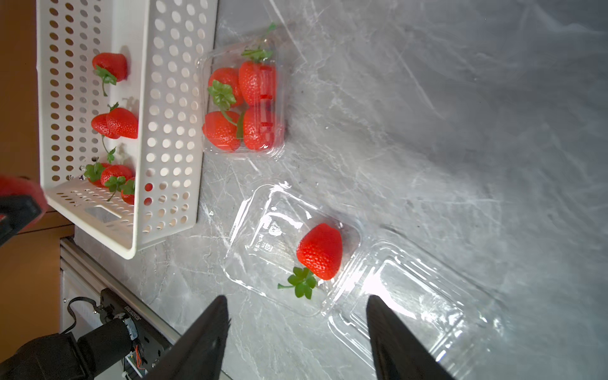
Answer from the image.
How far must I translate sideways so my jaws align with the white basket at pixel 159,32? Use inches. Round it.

5 inches to the left

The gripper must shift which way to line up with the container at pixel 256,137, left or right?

left

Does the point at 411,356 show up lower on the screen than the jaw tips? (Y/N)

Y

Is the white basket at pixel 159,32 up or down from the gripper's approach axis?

up

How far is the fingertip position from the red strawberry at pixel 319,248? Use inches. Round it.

about 3 inches

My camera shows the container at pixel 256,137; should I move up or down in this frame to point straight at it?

up

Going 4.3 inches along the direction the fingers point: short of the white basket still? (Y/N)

Y

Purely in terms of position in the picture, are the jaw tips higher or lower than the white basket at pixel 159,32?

lower

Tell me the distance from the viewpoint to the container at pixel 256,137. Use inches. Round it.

about 8 inches

